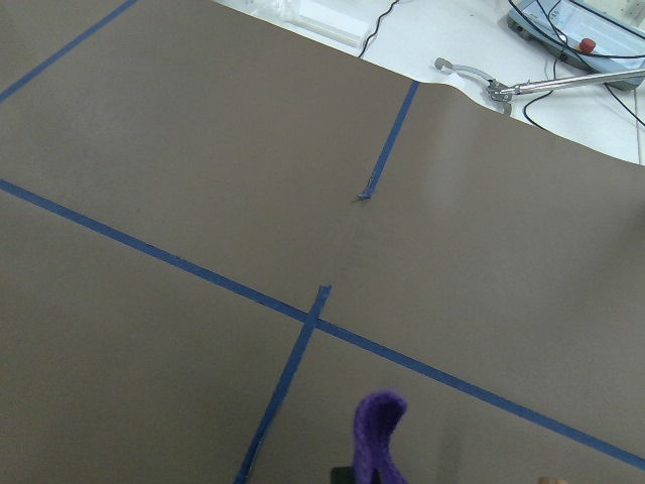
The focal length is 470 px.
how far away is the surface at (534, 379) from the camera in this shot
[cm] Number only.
42.7
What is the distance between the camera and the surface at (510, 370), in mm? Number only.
429
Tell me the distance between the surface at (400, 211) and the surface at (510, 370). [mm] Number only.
194
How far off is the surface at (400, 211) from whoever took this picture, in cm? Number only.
51.3
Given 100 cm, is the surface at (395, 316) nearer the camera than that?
Yep
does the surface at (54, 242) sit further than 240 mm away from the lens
Yep
